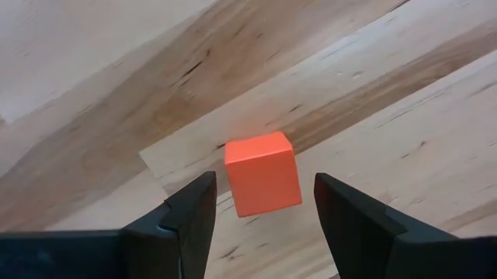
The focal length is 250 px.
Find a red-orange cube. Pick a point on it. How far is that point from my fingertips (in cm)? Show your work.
Where the fingertips would meet: at (273, 185), depth ~ 11.0 cm
Red-orange cube: at (262, 172), depth ~ 10.9 cm
Forward = object depth - fingertip depth = 10.9 - 11.0 = -0.1 cm
Right of the fingertips ~ -0.5 cm
Down from the fingertips ~ -0.6 cm
Total distance = sqrt(forward**2 + right**2 + down**2) = sqrt((-0.1)**2 + (-0.5)**2 + (-0.6)**2) = 0.8 cm
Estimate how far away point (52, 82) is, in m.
0.117
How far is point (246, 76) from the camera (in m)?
0.123
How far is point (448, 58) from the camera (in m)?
0.128
